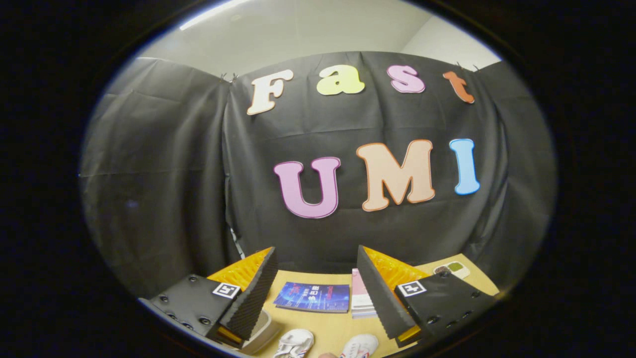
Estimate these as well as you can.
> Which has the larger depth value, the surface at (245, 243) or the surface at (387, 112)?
the surface at (245, 243)
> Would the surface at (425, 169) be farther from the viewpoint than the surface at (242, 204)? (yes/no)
no
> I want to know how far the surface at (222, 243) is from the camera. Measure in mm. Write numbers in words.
seven hundred thirteen millimetres
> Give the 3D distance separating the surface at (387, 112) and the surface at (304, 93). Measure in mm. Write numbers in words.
four hundred seventeen millimetres
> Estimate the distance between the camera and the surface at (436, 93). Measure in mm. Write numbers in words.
five hundred forty-one millimetres
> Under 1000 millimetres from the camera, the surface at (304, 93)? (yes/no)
yes
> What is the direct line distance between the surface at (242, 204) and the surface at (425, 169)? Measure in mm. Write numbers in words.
nine hundred thirty-three millimetres
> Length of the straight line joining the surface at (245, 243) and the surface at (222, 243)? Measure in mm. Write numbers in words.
one hundred forty millimetres
